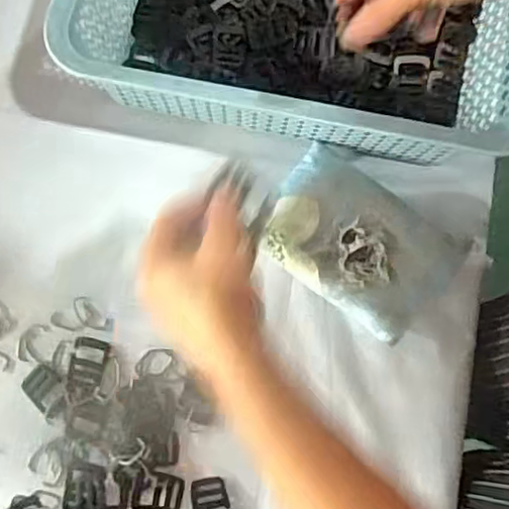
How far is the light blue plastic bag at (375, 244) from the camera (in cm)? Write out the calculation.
Opposite edges: (283, 180), (435, 298)
Physical size ≈ 17.0 cm
Apparent size = √((435 - 283)² + (298 - 180)²) = 192 px
Focal length ≈ 610 px
Depth = focal length · physical size / apparent size = 610 · 17.0 / 192 = 54.0 cm
